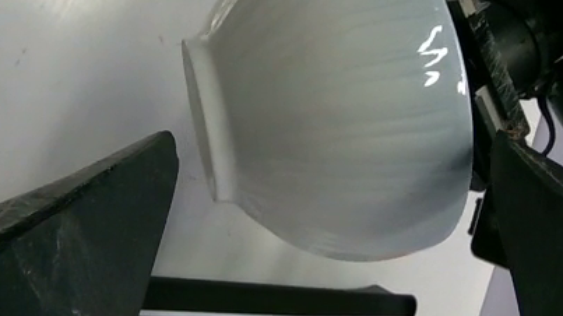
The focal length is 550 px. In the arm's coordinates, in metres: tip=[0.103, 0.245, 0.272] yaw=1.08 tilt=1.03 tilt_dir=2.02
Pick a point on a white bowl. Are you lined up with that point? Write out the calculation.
White bowl: pixel (333, 88)
Where the gripper would land if it went straight down: (330, 146)
Offset right in the image ≈ -0.003 m
Offset up in the image ≈ 0.016 m
Image right, in the arm's axes = (cos(yaw), sin(yaw)) = (cos(1.08), sin(1.08)) = (0.471, 0.882)
Image up, in the arm's axes = (-sin(yaw), cos(yaw)) = (-0.882, 0.471)
Move = offset right × image right + offset up × image up = -0.003 × (0.471, 0.882) + 0.016 × (-0.882, 0.471) = (-0.016, 0.005) m
Target = tip + move = (0.103, 0.245) + (-0.016, 0.005) = (0.087, 0.250) m
Distance to move = √((-0.016)² + 0.005²) = 0.017 m
Lined up (within 0.02 m)? 0.017 < 0.02, so yes
